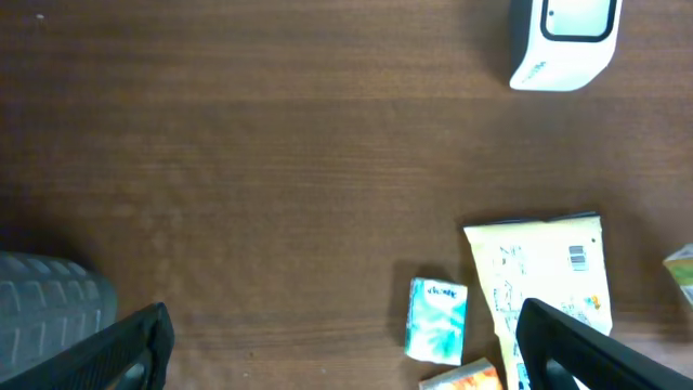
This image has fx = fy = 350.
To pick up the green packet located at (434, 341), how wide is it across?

Approximately 0.053 m

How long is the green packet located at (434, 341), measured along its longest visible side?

Approximately 0.076 m

